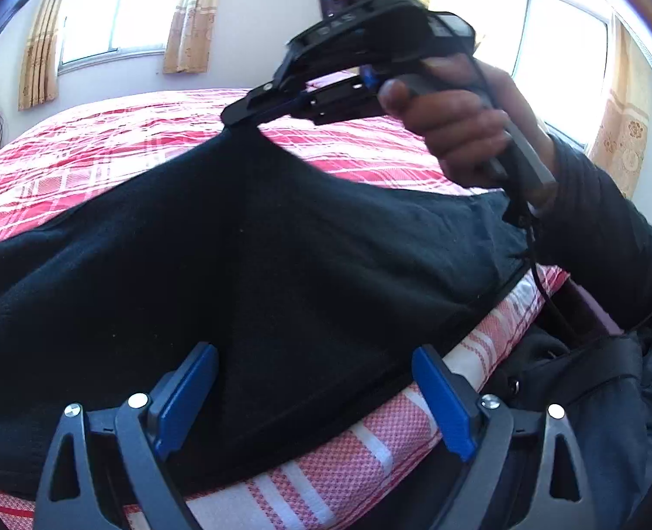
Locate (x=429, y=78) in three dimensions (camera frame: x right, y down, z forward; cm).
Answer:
(6.5, -11.6, 12.6)

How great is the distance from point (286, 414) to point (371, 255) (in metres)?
0.115

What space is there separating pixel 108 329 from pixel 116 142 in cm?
35.4

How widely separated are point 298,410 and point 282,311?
0.048 m

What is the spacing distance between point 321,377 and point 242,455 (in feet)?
0.162

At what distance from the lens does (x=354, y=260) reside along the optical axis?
6.53 inches

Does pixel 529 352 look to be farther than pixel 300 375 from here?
Yes

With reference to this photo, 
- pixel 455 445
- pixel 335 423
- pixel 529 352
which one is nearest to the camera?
pixel 455 445

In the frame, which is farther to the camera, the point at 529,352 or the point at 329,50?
the point at 529,352

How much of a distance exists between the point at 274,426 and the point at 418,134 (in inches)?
6.96

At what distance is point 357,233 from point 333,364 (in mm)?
97

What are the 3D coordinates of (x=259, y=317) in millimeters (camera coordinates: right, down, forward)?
(-31, 25, 120)

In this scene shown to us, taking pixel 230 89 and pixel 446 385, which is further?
pixel 230 89

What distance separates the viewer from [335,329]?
13.0 cm

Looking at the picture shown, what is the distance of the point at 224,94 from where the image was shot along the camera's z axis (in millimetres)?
899

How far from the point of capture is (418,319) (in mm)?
156

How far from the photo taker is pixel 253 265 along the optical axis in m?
0.133

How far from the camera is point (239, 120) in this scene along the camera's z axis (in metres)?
0.147

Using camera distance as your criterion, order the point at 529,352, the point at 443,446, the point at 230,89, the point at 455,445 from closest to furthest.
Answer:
the point at 455,445 → the point at 443,446 → the point at 529,352 → the point at 230,89

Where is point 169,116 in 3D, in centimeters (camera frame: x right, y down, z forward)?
(-32.6, -31.9, 42.3)

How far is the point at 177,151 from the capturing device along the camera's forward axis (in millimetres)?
261

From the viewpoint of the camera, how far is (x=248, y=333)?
114mm

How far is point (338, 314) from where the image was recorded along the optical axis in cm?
13.6
